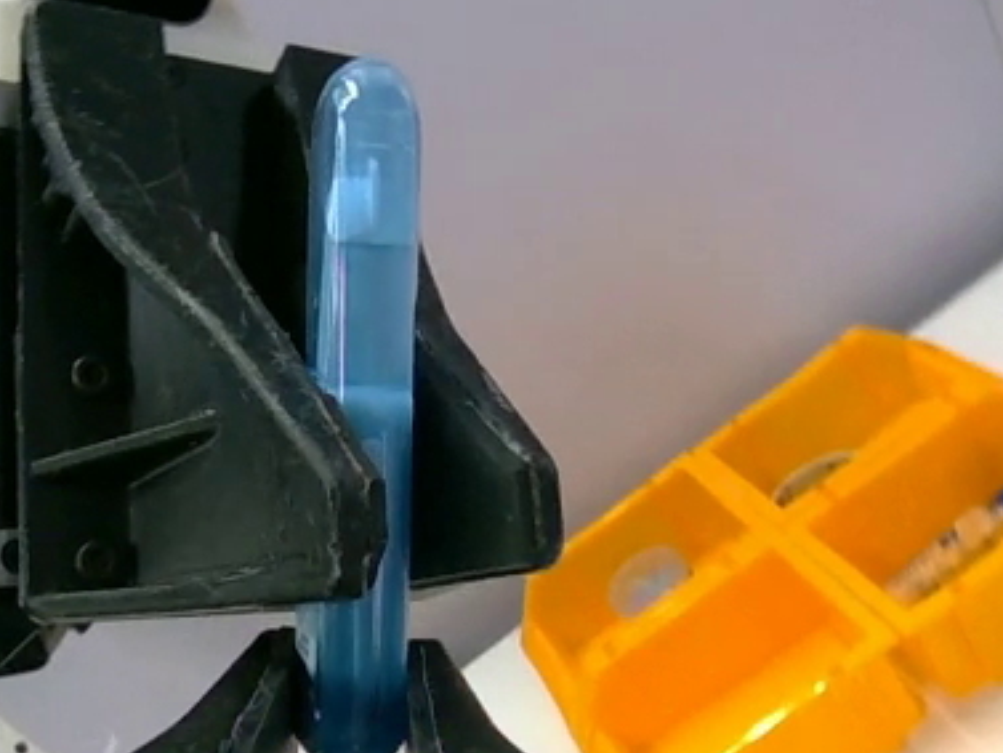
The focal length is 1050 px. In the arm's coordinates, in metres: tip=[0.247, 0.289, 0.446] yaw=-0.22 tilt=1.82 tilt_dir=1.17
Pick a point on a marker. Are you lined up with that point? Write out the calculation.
Marker: at (365, 152)
Where the gripper would land if it went straight down: (351, 658)
Offset right in the image ~ 0.040 m
Offset up in the image ~ 0.010 m
Image right, in the arm's axes = (cos(yaw), sin(yaw)) = (cos(-0.22), sin(-0.22)) = (0.976, -0.218)
Image up, in the arm's axes = (-sin(yaw), cos(yaw)) = (0.218, 0.976)
Move = offset right * image right + offset up * image up = 0.040 * (0.976, -0.218) + 0.010 * (0.218, 0.976) = (0.041, 0.001) m
Goal = tip + move = (0.247, 0.289) + (0.041, 0.001) = (0.288, 0.290) m
Length of the move = sqrt(0.041**2 + 0.001**2) = 0.041 m
Lined up (within 0.02 m)? 0.041 >= 0.02, so no
